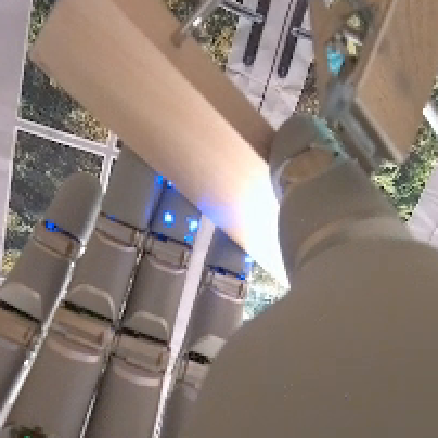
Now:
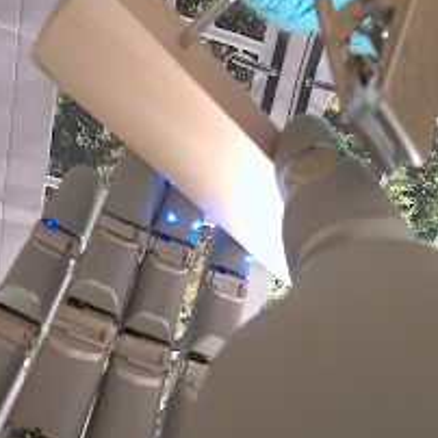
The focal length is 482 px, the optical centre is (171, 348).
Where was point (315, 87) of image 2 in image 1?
[301, 37]
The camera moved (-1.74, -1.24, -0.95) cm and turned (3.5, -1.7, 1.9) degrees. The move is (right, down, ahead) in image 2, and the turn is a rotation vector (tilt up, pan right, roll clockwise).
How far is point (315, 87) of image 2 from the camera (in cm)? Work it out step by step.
Same point in image 1: (301, 37)
Lens distortion: small, but non-square pixels can throw off triangulation
Depth by eye ≈ 60.7 cm
